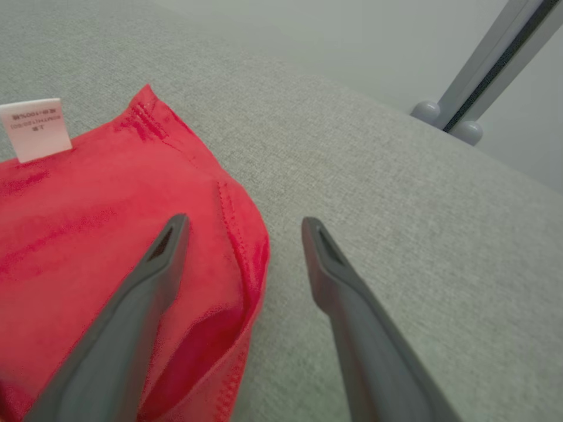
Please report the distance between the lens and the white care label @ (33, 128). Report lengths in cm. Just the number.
11.7
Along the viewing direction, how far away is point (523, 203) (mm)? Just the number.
207
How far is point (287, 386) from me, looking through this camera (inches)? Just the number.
4.2
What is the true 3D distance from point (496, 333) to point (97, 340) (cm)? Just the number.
16.1
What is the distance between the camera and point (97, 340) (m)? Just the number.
0.057
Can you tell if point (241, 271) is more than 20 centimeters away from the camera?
no
